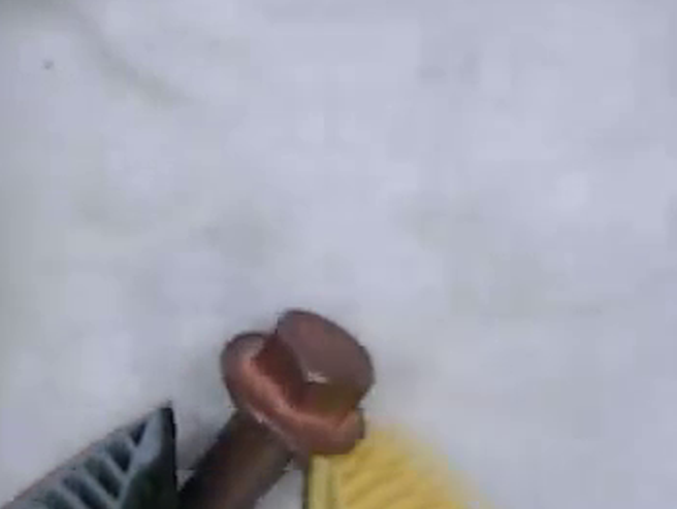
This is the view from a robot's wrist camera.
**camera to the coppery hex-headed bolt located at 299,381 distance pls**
About 11.4 cm

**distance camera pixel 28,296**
About 13.5 cm

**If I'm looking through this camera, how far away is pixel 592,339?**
About 14.6 cm

